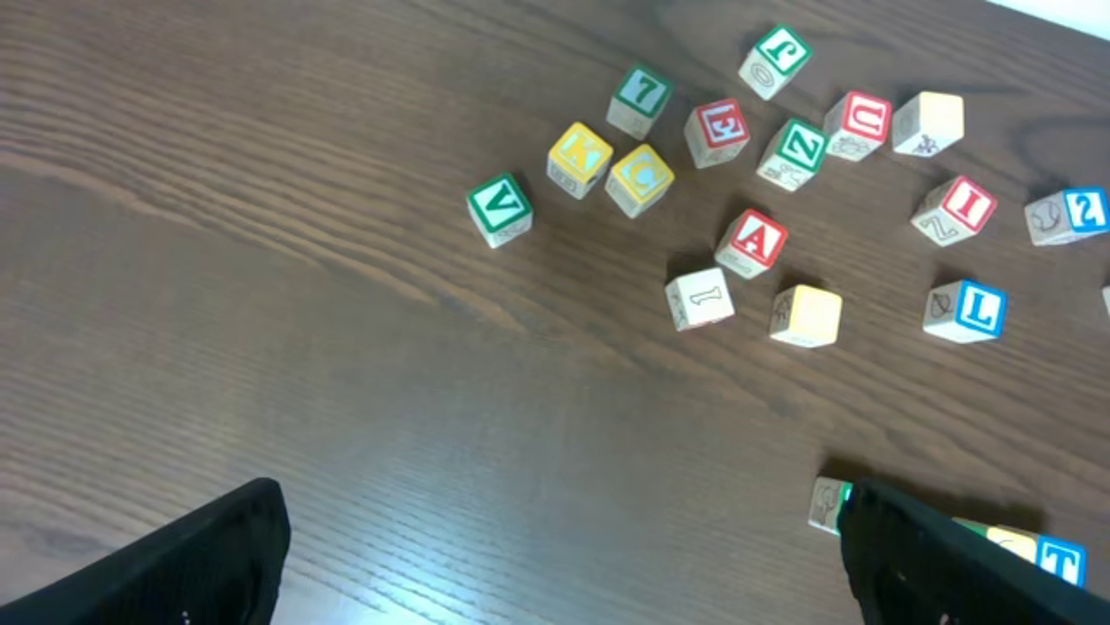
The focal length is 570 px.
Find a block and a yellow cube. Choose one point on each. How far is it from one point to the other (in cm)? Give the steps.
Block: at (781, 54), depth: about 37.0 cm
Yellow cube: at (642, 176), depth: about 34.9 cm
Gap across the image: about 12.9 cm
Depth gap = 37.0 - 34.9 = 2.1 cm
Distance = sqrt(gap across the image^2 + depth gap^2) = sqrt(12.9^2 + 2.1^2) = 13.1 cm
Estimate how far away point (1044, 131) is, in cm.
40.9
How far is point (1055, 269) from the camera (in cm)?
39.1
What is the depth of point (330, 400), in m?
0.343
